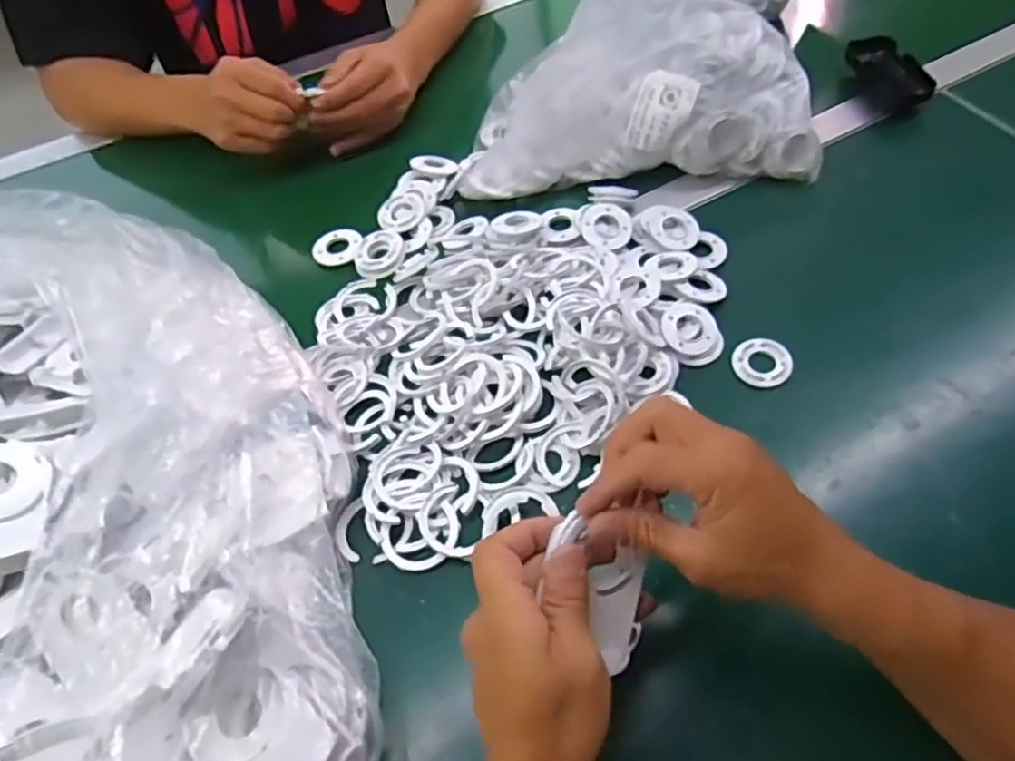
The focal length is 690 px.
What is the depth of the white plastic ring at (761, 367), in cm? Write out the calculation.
Edges: (730, 364), (793, 364)
Real size ≈ 4.9 cm
Apparent size = 793 − 730 = 63 px
Distance from the camera = focal length × real size ÷ apparent size = 690 × 4.9 ÷ 63 = 53.7 cm
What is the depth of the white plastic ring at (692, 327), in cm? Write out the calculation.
Edges: (660, 332), (720, 332)
Real size ≈ 4.7 cm
Apparent size = 720 − 660 = 60 px
Distance from the camera = focal length × real size ÷ apparent size = 690 × 4.7 ÷ 60 = 54.0 cm
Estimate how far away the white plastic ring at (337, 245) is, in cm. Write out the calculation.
Edges: (311, 247), (360, 247)
Real size ≈ 4.5 cm
Apparent size = 360 − 311 = 49 px
Distance from the camera = focal length × real size ÷ apparent size = 690 × 4.5 ÷ 49 = 63.4 cm
